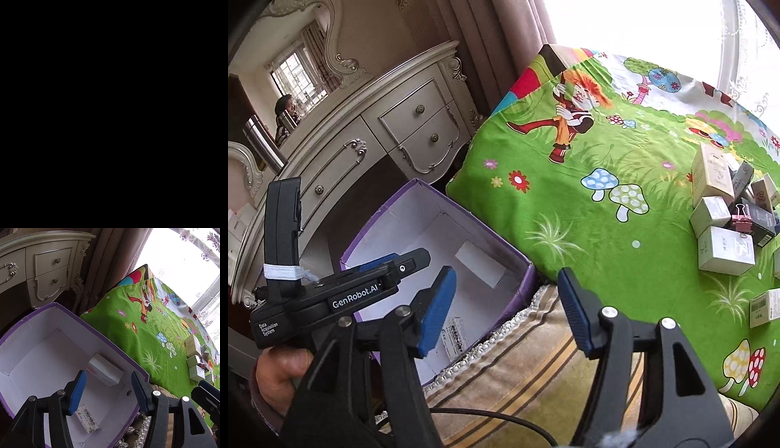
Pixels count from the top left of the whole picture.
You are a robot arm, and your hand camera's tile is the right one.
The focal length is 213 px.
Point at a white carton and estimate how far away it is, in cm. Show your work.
Position in the image: (479, 264)
Endpoints: (473, 273), (487, 253)
Apparent size = √((487 − 473)² + (273 − 253)²) = 24 px
Real size ≈ 3.7 cm
Depth = focal length × real size ÷ apparent size = 213 × 3.7 ÷ 24 = 32.8 cm
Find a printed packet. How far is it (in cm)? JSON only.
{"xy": [453, 338], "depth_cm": 27.8}
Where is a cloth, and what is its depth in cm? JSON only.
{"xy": [572, 224], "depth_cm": 24.9}
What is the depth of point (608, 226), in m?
0.235
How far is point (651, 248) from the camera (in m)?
0.204
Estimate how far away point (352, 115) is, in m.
0.389
